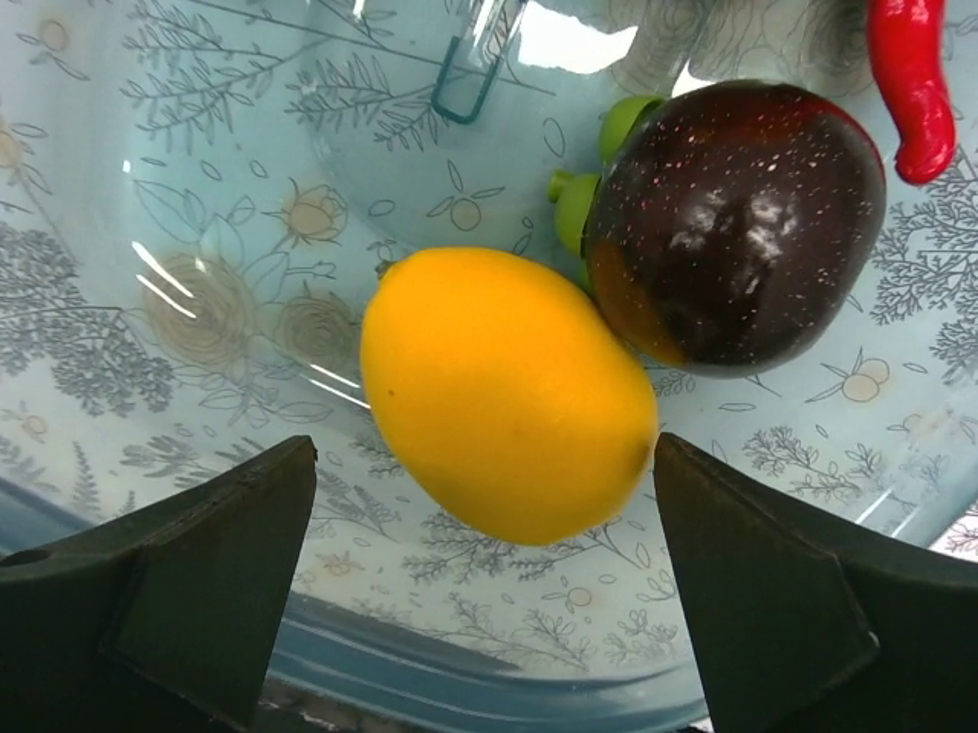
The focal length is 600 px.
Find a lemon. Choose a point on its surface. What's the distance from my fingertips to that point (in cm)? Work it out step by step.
Where the fingertips would meet: at (483, 450), depth ≈ 14.9 cm
Lemon: at (511, 403), depth ≈ 13.2 cm
Ahead = object depth − fingertip depth = 13.2 − 14.9 = -1.7 cm
Right of the fingertips ≈ 0.6 cm
Down from the fingertips ≈ -1.2 cm
Total distance = √(ahead² + right² + down²) = √((-1.7)² + 0.6² + (-1.2)²) = 2.2 cm
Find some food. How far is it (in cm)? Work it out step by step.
Pixel: (728, 232)
Edges: (669, 100), (802, 350)
Size in pixels = √((802 − 669)² + (350 − 100)²) = 283 px
Actual size ≈ 5.7 cm
Distance from the camera = focal length × actual size / size in pixels = 600 × 5.7 / 283 = 12.1 cm
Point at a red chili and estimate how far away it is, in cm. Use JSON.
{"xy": [905, 26], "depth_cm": 12.7}
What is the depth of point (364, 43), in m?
0.17
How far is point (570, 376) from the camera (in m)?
0.13
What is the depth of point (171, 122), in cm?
18.0
